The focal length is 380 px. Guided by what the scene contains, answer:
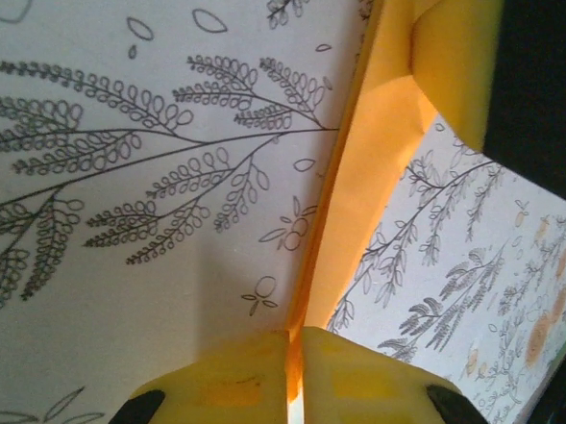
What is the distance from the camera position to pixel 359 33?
9.3cm

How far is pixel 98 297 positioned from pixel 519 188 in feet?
0.620

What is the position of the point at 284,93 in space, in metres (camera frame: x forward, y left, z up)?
(0.083, 0.000, 0.026)

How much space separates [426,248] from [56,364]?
0.116 metres

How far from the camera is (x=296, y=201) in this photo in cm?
9.1

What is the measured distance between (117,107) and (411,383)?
6.8 centimetres

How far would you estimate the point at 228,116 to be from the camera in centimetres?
7.5

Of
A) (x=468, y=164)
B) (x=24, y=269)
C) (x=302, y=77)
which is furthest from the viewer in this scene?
(x=468, y=164)

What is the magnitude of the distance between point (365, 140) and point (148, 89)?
2.27 inches

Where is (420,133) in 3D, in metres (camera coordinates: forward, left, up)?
(0.116, -0.043, 0.025)

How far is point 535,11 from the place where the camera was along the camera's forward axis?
6.1 cm

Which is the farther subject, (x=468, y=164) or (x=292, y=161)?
(x=468, y=164)

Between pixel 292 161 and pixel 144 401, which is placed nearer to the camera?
pixel 144 401

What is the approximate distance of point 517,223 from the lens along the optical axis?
0.615ft

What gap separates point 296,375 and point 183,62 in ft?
0.238

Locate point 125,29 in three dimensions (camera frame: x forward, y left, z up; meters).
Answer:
(0.061, 0.026, 0.030)

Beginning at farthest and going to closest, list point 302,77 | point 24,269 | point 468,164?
point 468,164 → point 302,77 → point 24,269

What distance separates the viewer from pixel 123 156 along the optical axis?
6.4 centimetres

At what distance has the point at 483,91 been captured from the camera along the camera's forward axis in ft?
0.238

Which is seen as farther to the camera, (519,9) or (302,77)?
(302,77)

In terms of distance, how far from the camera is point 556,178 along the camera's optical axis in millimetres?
68

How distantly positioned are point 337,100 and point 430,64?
2.4 centimetres

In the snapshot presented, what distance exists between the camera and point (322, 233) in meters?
0.098
